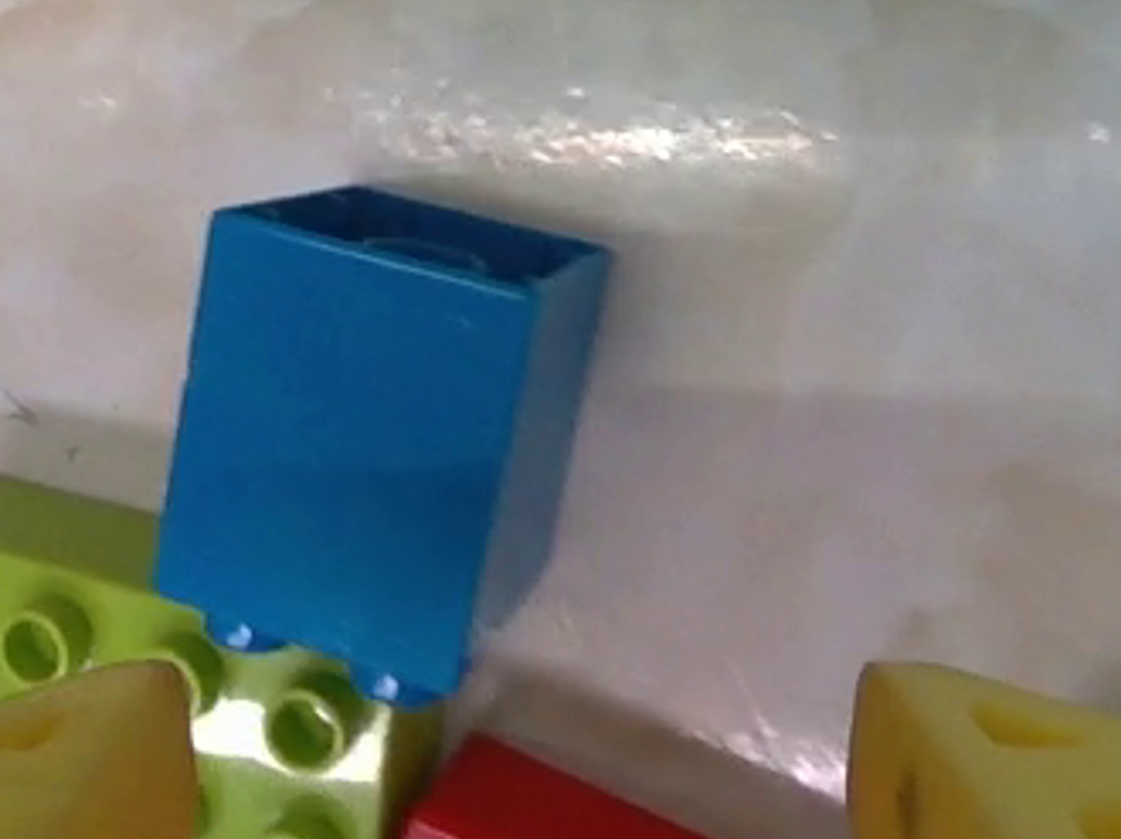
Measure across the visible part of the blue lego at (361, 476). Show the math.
True size ≈ 4.9 cm
Edge pixels: (325, 649), (419, 200)
Size in pixels = sqrt((419 - 325)^2 + (649 - 200)^2) = 459 px
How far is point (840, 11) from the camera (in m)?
0.14
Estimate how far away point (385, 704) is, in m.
0.14
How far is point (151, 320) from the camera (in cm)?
16.1
